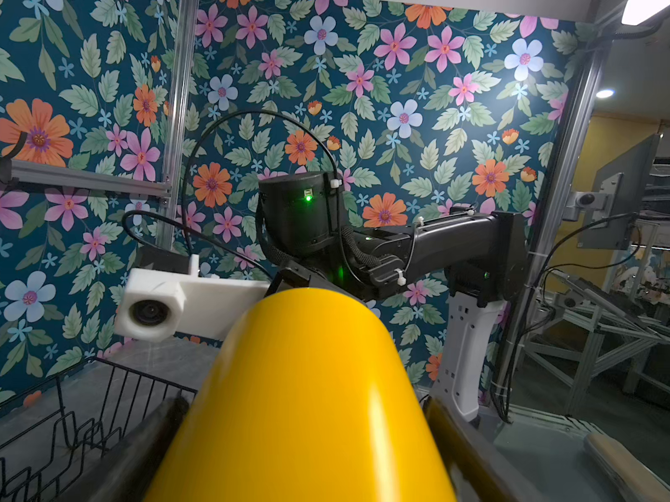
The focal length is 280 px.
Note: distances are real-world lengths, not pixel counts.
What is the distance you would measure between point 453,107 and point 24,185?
3.040 feet

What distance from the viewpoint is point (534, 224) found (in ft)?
2.613

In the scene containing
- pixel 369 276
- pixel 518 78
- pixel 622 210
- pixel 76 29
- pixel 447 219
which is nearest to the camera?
pixel 369 276

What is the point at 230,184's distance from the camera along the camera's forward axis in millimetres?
796

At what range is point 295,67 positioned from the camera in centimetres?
76.2

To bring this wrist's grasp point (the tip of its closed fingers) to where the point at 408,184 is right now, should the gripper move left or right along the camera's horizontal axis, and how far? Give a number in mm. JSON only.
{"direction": "right", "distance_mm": 204}

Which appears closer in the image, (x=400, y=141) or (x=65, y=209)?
(x=65, y=209)

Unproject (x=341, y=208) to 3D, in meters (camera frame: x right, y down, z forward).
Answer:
(0.004, -0.038, 0.271)

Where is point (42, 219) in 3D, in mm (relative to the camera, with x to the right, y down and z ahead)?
(-534, -55, 458)

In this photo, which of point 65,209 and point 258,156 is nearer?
point 65,209

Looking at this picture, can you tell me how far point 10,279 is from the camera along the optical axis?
41.9 centimetres

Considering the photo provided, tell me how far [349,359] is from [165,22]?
0.936 metres

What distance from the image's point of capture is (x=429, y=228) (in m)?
0.348

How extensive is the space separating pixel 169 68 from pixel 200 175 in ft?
0.889

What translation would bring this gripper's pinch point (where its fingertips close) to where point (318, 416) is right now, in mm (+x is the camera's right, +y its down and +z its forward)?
(7, -18, -32)

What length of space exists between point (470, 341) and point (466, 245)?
0.528 feet

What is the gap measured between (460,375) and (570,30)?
82.0 centimetres

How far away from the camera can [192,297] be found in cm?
15.9

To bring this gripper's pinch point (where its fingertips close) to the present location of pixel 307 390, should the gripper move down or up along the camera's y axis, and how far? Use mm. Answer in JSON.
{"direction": "up", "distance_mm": 21}

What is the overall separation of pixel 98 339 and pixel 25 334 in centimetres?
18.1

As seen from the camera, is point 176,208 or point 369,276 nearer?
point 369,276

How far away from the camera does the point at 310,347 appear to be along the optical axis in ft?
0.254

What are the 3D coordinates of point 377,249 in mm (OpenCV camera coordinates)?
(42, -1, 296)

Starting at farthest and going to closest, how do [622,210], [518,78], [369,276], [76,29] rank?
[518,78]
[622,210]
[76,29]
[369,276]

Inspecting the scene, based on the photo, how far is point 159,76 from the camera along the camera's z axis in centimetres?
68.9

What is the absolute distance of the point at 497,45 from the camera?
29.55 inches

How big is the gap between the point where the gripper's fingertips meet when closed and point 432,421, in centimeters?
4.2
